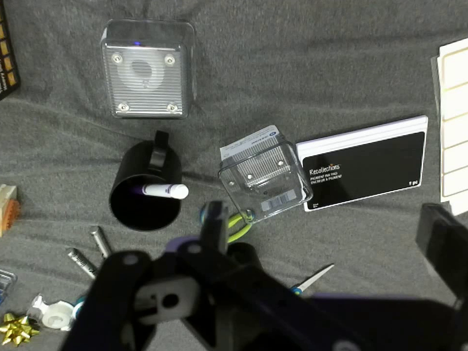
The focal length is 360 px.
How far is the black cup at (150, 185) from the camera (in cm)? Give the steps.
Physical span ≈ 13.2 cm
Edge pixels: (135, 230), (168, 133)
Span in pixels = sqrt((168 - 135)^2 + (230 - 133)^2) = 102 px
Depth = focal length * physical span / span in pixels = 360 * 13.2 / 102 = 46.6 cm
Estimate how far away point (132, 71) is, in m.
0.37
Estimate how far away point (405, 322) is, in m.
0.09
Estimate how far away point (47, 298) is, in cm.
63.9
